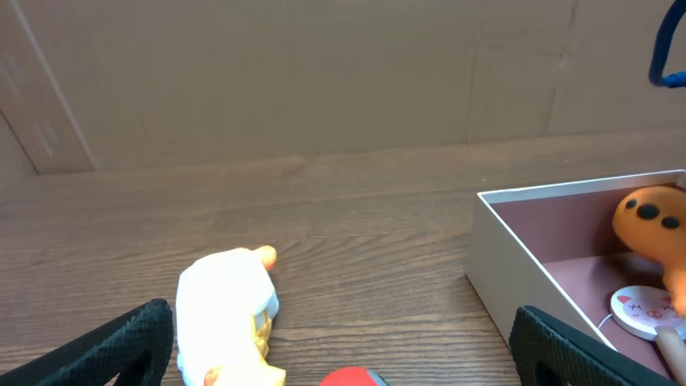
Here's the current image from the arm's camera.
Prompt: If a sheet were pulled sideways across the picture so it covered the orange toy seen at (649, 220) before the dog toy seen at (227, 300), which side would it come from, left or right?
Response: Right

Prompt: Making a two-panel strip of the dog toy seen at (227, 300) and the orange toy seen at (649, 220) arranged as they are in the photo, which panel goes on the right, the dog toy seen at (227, 300) or the orange toy seen at (649, 220)?
Response: The orange toy

Prompt: If pixel rows were numbered from the bottom of the photo upward, which of the orange toy seen at (649, 220) or the dog toy seen at (227, 300) would sit on a higher-numbered row?
Response: The orange toy

